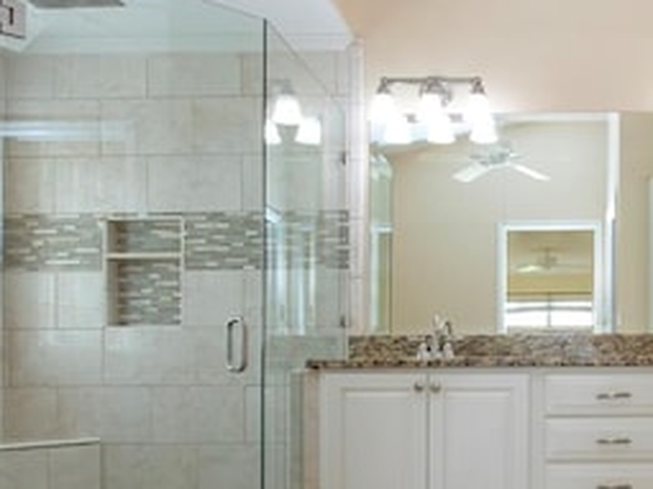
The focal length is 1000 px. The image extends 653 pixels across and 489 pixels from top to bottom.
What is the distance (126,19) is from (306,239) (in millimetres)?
1018

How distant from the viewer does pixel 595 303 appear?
3973mm

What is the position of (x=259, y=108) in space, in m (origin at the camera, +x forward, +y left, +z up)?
(3.48, 0.23, 0.45)

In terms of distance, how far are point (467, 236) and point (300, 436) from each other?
3.77ft

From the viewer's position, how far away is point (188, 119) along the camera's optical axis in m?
3.74

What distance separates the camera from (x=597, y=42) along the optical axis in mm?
4181

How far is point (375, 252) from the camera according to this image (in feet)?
13.4

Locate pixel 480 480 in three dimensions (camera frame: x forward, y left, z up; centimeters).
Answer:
(345, -54, -83)

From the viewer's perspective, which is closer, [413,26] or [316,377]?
[316,377]

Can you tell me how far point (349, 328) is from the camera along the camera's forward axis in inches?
157

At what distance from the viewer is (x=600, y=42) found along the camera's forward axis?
4.18m

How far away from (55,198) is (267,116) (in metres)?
0.94

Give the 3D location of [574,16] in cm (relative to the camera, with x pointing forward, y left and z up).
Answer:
(420, -101, 91)

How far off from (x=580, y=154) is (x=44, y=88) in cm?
210

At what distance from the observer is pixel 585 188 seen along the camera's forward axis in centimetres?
409

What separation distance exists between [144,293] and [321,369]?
804 mm

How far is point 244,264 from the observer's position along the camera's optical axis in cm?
347

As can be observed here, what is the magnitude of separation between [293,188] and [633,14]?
165cm

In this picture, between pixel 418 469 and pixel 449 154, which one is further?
pixel 449 154

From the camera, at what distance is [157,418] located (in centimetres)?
364
